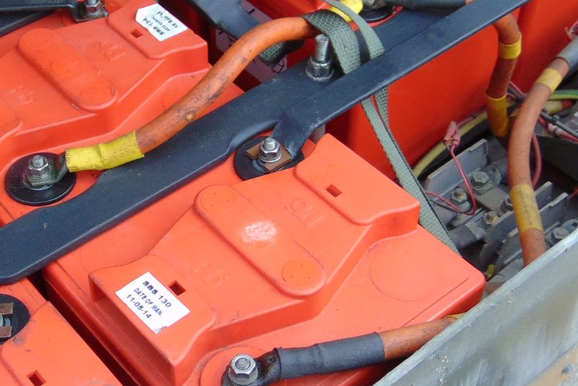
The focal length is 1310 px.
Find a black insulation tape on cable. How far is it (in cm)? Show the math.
Pixel: (331, 357)
Edge pixels: (280, 365), (384, 347)
Size in pixels = sqrt((384 - 280)**2 + (365 - 347)**2) = 106 px
Physical size ~ 5.9 cm
Depth = focal length * physical size / size in pixels = 1310 * 5.9 / 106 = 72.9 cm
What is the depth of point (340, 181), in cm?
81.9
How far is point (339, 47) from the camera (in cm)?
87.6
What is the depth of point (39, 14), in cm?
97.6
